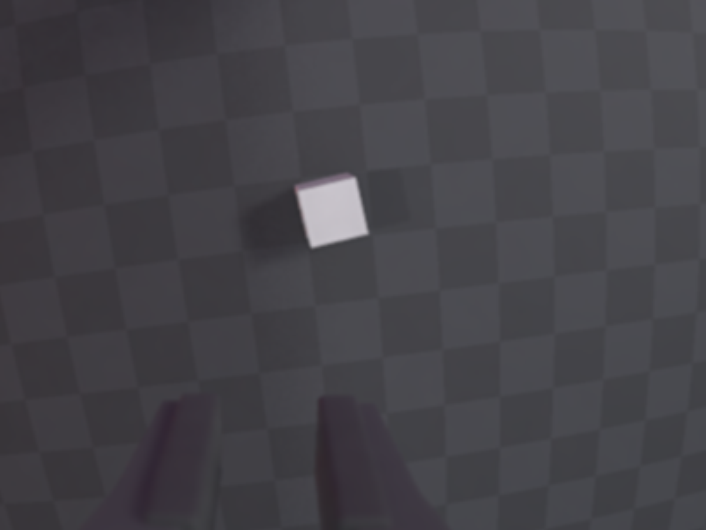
The z-distance from the camera to the block located at (331, 210) is 38.3 centimeters.
The z-distance from the camera to the spot at pixel (365, 134) is 40.9 centimeters.
Taking depth into account, the spot at pixel (147, 14) and the block located at (331, 210) are 16.1 centimeters apart.
The spot at pixel (395, 219) sits 42.2 centimeters from the camera.
